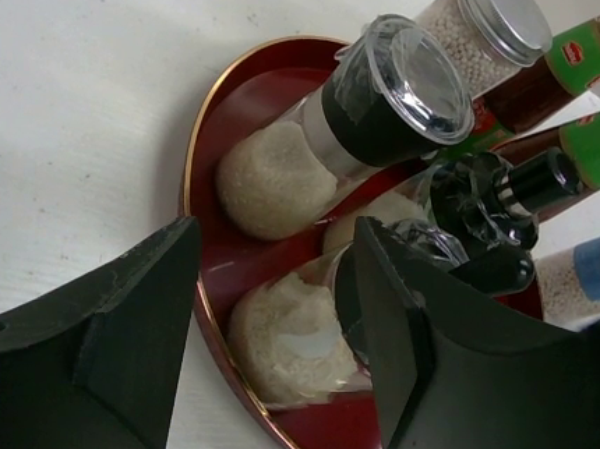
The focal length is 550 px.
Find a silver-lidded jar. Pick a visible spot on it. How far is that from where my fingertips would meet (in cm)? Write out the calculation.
Where the fingertips would meet: pixel (275, 228), depth ≈ 14.9 cm
Silver-lidded jar: pixel (394, 103), depth ≈ 20.9 cm
Ahead = object depth − fingertip depth = 20.9 − 14.9 = 6.0 cm
Right of the fingertips ≈ 4.4 cm
Down from the fingertips ≈ -4.1 cm
Straight-line distance = √(ahead² + right² + down²) = √(6.0² + 4.4² + (-4.1)²) = 8.5 cm
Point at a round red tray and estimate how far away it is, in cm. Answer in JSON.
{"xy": [335, 438], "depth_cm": 28.2}
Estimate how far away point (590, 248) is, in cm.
43.9
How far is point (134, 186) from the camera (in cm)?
28.0
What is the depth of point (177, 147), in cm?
30.6
